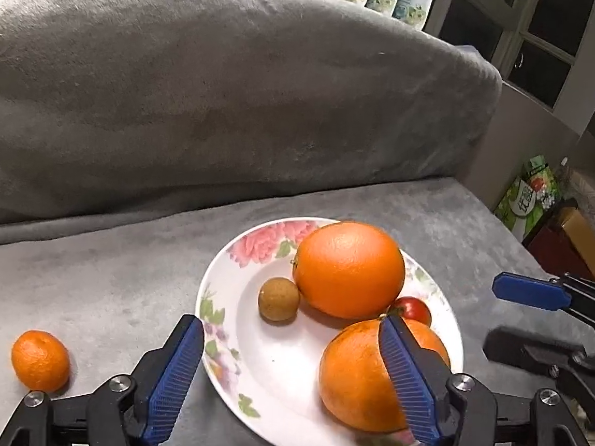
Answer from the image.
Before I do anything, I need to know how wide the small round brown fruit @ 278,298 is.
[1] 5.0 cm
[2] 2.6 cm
[2] 2.6 cm
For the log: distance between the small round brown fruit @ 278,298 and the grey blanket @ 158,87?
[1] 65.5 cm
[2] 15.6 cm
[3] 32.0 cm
[2] 15.6 cm
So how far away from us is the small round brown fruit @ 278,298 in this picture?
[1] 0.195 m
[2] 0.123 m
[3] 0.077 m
[1] 0.195 m
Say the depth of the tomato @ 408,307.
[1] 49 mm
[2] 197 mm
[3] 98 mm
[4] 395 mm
[2] 197 mm
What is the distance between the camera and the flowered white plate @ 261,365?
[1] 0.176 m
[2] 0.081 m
[1] 0.176 m
